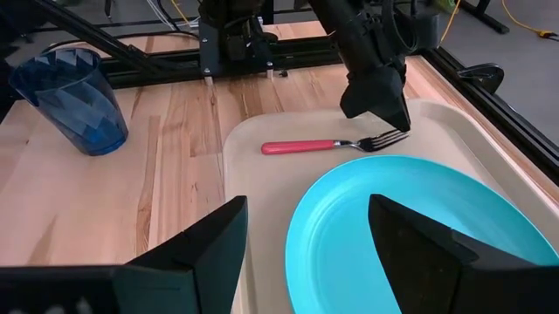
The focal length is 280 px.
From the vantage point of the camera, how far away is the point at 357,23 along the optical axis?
0.304 metres

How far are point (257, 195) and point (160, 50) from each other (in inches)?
15.20

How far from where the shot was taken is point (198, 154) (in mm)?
377

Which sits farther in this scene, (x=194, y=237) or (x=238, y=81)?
(x=238, y=81)

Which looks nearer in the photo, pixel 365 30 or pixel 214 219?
pixel 214 219

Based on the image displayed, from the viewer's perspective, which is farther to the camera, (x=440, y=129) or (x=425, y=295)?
(x=440, y=129)

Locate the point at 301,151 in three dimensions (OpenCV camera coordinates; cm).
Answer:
(2.2, -0.7, 37.9)

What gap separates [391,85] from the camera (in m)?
0.300

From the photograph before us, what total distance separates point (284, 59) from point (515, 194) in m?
0.392

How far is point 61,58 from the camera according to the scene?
0.342 meters

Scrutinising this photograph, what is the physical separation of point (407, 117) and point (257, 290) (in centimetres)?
25.9

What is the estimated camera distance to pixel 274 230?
1.008 feet

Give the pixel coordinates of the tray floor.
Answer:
[253,217]

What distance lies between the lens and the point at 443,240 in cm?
6.9

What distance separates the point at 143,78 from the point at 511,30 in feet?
10.409

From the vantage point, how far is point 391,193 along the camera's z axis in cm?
32.9

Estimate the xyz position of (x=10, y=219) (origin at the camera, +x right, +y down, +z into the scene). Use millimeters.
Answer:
(-304, 69, 311)

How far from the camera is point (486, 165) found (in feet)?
1.205
